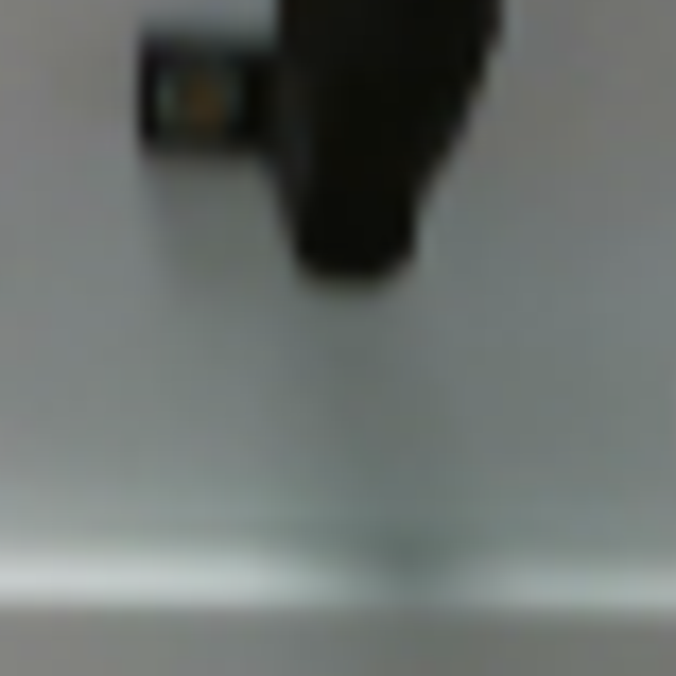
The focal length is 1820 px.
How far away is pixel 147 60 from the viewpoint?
0.957 feet

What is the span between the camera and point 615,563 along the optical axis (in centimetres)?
34.1

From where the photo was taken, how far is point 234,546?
338 mm

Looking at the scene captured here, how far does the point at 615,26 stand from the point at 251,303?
0.08 m

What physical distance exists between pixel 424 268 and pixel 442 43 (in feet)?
0.23

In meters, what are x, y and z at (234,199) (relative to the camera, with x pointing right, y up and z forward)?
(-0.017, 0.023, 0.305)

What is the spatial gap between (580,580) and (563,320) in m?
0.06

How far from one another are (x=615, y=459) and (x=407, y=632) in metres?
0.05

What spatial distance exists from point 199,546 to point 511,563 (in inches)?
2.31

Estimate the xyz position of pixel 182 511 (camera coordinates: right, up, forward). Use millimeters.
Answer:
(-29, -32, 333)

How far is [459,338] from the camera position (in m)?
0.32

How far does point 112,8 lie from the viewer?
0.950 ft

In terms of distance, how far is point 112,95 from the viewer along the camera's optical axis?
29.6cm

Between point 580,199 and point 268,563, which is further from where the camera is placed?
point 268,563

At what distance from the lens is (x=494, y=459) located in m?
0.33

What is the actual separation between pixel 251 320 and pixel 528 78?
6.3 centimetres

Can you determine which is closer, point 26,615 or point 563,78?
point 563,78

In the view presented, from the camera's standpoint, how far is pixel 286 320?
31.6 cm

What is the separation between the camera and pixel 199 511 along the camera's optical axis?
1.094ft

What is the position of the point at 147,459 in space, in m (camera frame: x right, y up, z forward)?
(-0.034, -0.022, 0.327)

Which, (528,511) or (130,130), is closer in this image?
(130,130)
